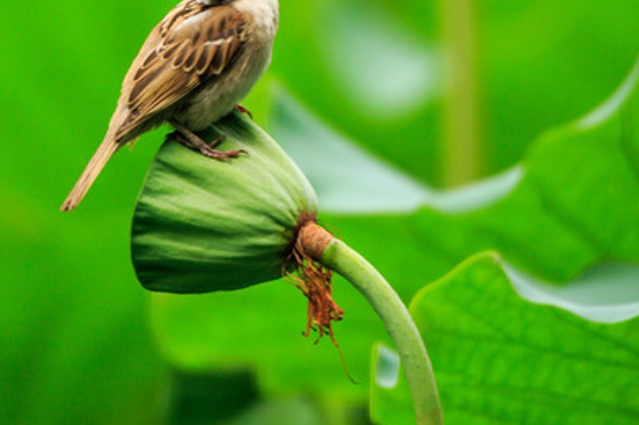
Distance from camera to the lotus seed pod: does it exceed 400mm?
Yes
Depth reading at the sparrow (millimetres)? Digits only.
703
Estimate, in the real 3D scene, the distance from the point at (x=294, y=205) to the sparrow @ (x=196, y=59). (in millimetres) Digits only.
72
Given 300mm, is the point at (x=132, y=122) nearer the camera than that?
No
Under 1000mm from the camera, the point at (x=294, y=205)?
Yes
Estimate the camera's range to the point at (x=276, y=267). (in millimetres) Digits only.
708
Estimate how far from the lens the point at (x=290, y=201) is. (in millimetres) Digits only.
695
